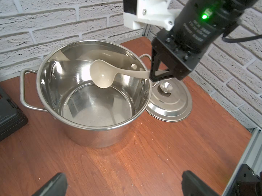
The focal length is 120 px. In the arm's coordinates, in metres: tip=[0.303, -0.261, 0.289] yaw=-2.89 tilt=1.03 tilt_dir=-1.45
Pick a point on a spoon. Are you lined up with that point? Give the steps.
Spoon: at (102, 74)
Where the gripper would land if lowered vertically: (103, 183)
Offset right in the image ≈ -0.031 m
Offset up in the image ≈ 0.245 m
Image right, in the arm's axes = (cos(yaw), sin(yaw)) = (cos(-2.89), sin(-2.89)) = (-0.969, -0.249)
Image up, in the arm's axes = (-sin(yaw), cos(yaw)) = (0.249, -0.969)
Move = offset right · image right + offset up · image up = -0.031 · (-0.969, -0.249) + 0.245 · (0.249, -0.969) = (0.091, -0.230) m
New position = tip + move = (0.303, -0.261) + (0.091, -0.230) = (0.394, -0.491) m
Length of the move = √(0.091² + (-0.230)²) = 0.247 m
Lined up (within 0.02 m)? 0.247 ≥ 0.02, so no
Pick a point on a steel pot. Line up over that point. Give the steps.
Steel pot: at (100, 137)
Where the gripper would land if lowered vertically: (103, 183)
Offset right in the image ≈ -0.020 m
Offset up in the image ≈ 0.084 m
Image right, in the arm's axes = (cos(yaw), sin(yaw)) = (cos(-2.89), sin(-2.89)) = (-0.969, -0.249)
Image up, in the arm's axes = (-sin(yaw), cos(yaw)) = (0.249, -0.969)
Move = offset right · image right + offset up · image up = -0.020 · (-0.969, -0.249) + 0.084 · (0.249, -0.969) = (0.040, -0.076) m
New position = tip + move = (0.303, -0.261) + (0.040, -0.076) = (0.343, -0.337) m
Length of the move = √(0.040² + (-0.076)²) = 0.086 m
Lined up before moving (within 0.02 m)? 0.086 ≥ 0.02, so no
